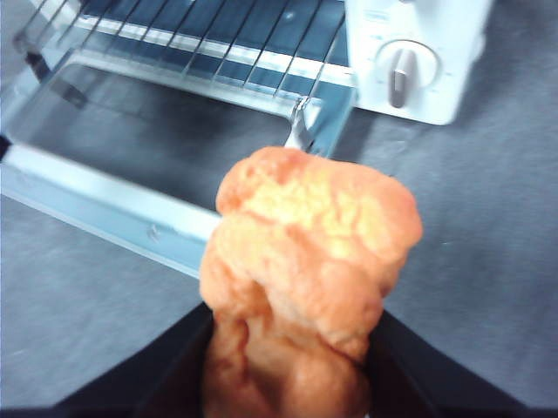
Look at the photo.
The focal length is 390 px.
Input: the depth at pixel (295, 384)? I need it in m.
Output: 0.08 metres
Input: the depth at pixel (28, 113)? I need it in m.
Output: 0.40 metres
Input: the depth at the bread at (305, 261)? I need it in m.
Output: 0.08 metres
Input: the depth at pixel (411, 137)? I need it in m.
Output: 0.30 metres
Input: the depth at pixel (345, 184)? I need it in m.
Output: 0.09 metres
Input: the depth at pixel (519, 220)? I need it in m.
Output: 0.26 metres
